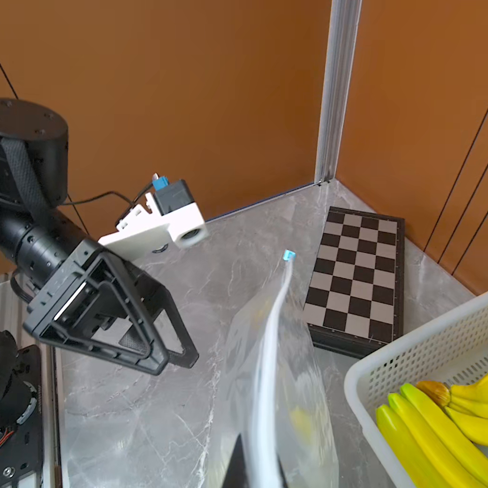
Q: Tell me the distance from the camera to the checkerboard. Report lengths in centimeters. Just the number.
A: 54.7
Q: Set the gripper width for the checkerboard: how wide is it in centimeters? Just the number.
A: 15.8
